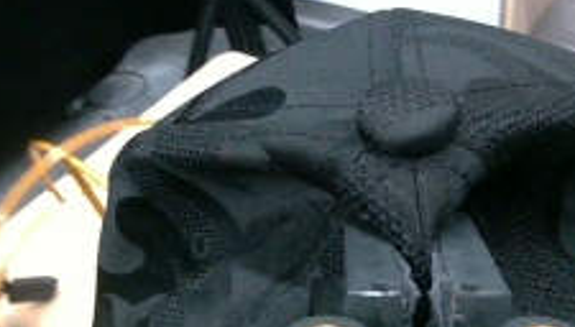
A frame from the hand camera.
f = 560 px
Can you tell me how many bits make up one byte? Eight bits
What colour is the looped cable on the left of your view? Orange
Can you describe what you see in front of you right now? A dark fabric cap with a patterned surface and a round button on top fills most of my view, with my gripper's jaws at the bottom pinching a fold of it. Behind it on the left are a pale surface, a looped cable and a dark background.
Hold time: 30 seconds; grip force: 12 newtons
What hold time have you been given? The hold time I've been given is 30 seconds.
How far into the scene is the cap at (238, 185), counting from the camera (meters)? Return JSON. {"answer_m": 0.134}
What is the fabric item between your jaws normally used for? Wearing on the head
